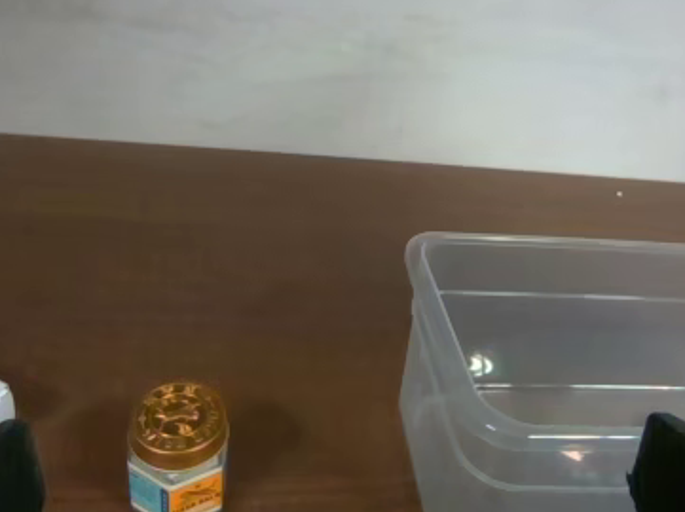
The small gold-lidded jar @ (175, 452) closer than 0.11 metres to the fingertips? True or false? False
Is the container @ (646, 253) inside 0.1 metres of the manipulator's finger tips? True or false? False
